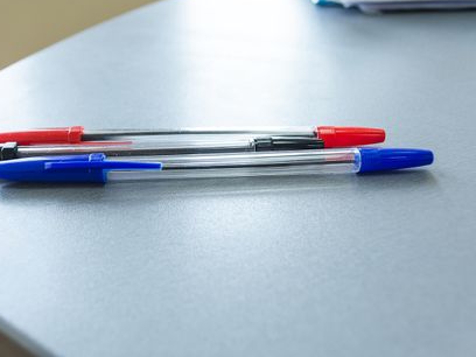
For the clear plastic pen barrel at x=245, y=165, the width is 0.8 cm.
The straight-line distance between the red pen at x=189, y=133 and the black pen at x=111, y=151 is 3.3 cm.
